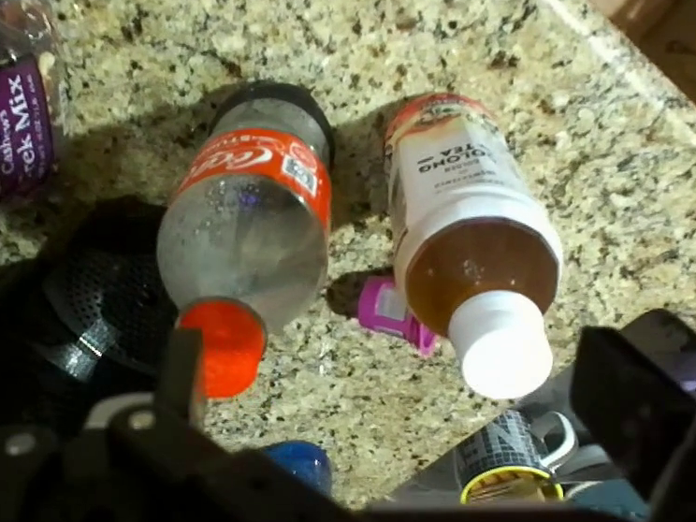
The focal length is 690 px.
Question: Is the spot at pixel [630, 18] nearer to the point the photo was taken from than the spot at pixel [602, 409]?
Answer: No.

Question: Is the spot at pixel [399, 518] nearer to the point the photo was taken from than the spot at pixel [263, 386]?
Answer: Yes.

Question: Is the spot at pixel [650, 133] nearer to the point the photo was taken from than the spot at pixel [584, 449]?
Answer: Yes.

